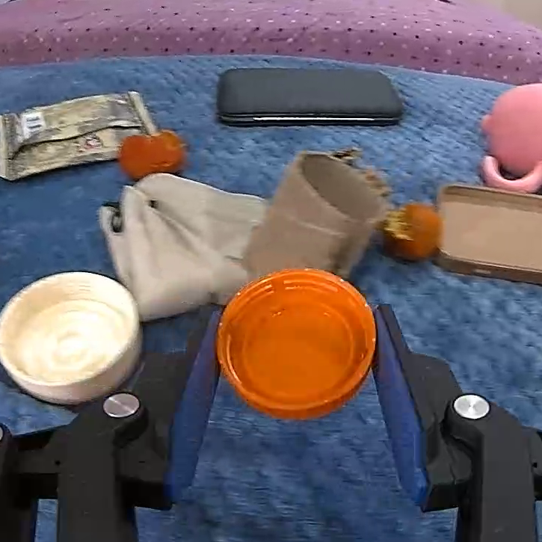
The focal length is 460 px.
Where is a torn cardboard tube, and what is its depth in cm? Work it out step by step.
Position in the image: (321, 214)
Opposite edges: (270, 204), (363, 252)
Span in the image = sqrt((363 - 270)^2 + (252 - 204)^2) = 105 px
Real span: about 4.3 cm
Distance from the camera = focal length * real span / span in the image = 460 * 4.3 / 105 = 18.8 cm
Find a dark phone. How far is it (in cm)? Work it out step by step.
Position in the image: (310, 98)
Opposite edges: (217, 97), (401, 97)
Span in the image = 401 - 217 = 184 px
Real span: about 15.6 cm
Distance from the camera = focal length * real span / span in the image = 460 * 15.6 / 184 = 39.0 cm
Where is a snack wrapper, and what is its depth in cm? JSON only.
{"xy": [71, 135], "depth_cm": 31.1}
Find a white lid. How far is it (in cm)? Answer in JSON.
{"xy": [69, 337], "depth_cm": 16.5}
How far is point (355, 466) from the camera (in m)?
0.137
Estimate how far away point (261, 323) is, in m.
0.114
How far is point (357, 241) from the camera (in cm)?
17.5
